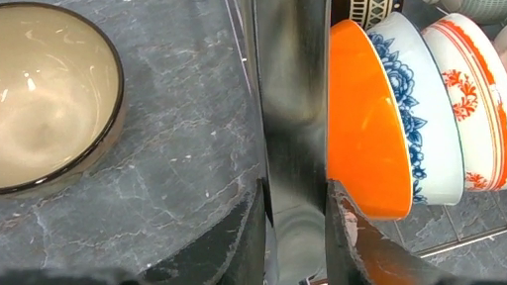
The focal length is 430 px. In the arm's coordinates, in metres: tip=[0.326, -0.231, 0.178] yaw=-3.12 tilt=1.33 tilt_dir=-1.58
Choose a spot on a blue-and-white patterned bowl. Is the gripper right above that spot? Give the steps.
Blue-and-white patterned bowl: at (432, 136)
Where the gripper would land: (295, 191)
Offset right in the image ~ 0.070 m
Offset up in the image ~ 0.041 m
Image right, in the arm's axes = (cos(yaw), sin(yaw)) = (cos(-3.12), sin(-3.12)) = (-1.000, -0.022)
Image up, in the arm's axes = (-sin(yaw), cos(yaw)) = (0.022, -1.000)
Move = offset right * image right + offset up * image up = 0.070 * (-1.000, -0.022) + 0.041 * (0.022, -1.000) = (-0.069, -0.043) m
Target = tip + move = (0.326, -0.231) + (-0.069, -0.043) = (0.257, -0.274) m
Length of the move = sqrt((-0.069)**2 + (-0.043)**2) = 0.081 m
Lined up (within 0.02 m)? 0.081 >= 0.02, so no
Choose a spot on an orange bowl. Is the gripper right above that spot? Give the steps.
Orange bowl: at (368, 165)
Where the gripper would land: (295, 191)
Offset right in the image ~ 0.040 m
Offset up in the image ~ 0.027 m
Image right, in the arm's axes = (cos(yaw), sin(yaw)) = (cos(-3.12), sin(-3.12)) = (-1.000, -0.022)
Image up, in the arm's axes = (-sin(yaw), cos(yaw)) = (0.022, -1.000)
Move = offset right * image right + offset up * image up = 0.040 * (-1.000, -0.022) + 0.027 * (0.022, -1.000) = (-0.039, -0.028) m
Target = tip + move = (0.326, -0.231) + (-0.039, -0.028) = (0.287, -0.259) m
Length of the move = sqrt((-0.039)**2 + (-0.028)**2) = 0.048 m
Lined up (within 0.02 m)? 0.048 >= 0.02, so no
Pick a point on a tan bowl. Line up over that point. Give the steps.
Tan bowl: at (4, 97)
Where the gripper would land: (295, 191)
Offset right in the image ~ -0.186 m
Offset up in the image ~ 0.105 m
Image right, in the arm's axes = (cos(yaw), sin(yaw)) = (cos(-3.12), sin(-3.12)) = (-1.000, -0.022)
Image up, in the arm's axes = (-sin(yaw), cos(yaw)) = (0.022, -1.000)
Move = offset right * image right + offset up * image up = -0.186 * (-1.000, -0.022) + 0.105 * (0.022, -1.000) = (0.188, -0.101) m
Target = tip + move = (0.326, -0.231) + (0.188, -0.101) = (0.514, -0.332) m
Length of the move = sqrt(0.188**2 + (-0.101)**2) = 0.213 m
Lined up already (within 0.02 m)? 0.213 >= 0.02, so no
